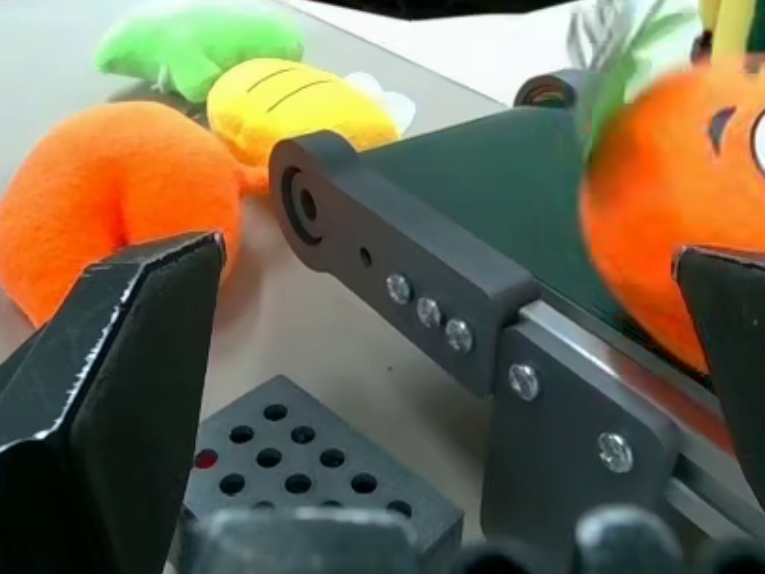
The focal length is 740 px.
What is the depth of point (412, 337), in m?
0.196
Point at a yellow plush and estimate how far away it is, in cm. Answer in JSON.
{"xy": [264, 102], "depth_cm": 32.3}
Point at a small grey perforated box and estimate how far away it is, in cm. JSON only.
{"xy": [275, 450], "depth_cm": 17.4}
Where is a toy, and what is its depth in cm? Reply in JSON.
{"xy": [124, 175], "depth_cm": 26.0}
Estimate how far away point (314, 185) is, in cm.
21.2
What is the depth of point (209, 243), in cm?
9.9
